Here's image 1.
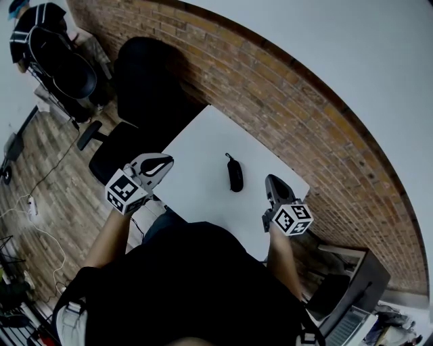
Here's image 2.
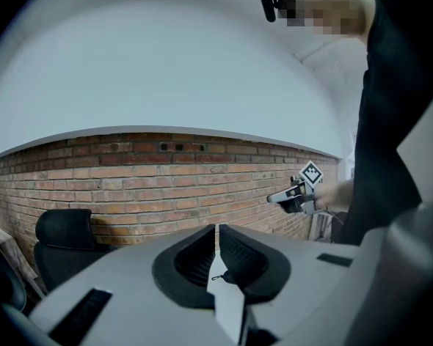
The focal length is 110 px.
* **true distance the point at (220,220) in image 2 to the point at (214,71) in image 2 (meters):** 0.819
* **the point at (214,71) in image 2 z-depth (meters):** 0.448
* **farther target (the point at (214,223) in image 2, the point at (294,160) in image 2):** point at (294,160) in image 2
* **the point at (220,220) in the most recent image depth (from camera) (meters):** 0.631
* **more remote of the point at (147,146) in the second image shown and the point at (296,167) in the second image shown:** point at (296,167) in the second image shown
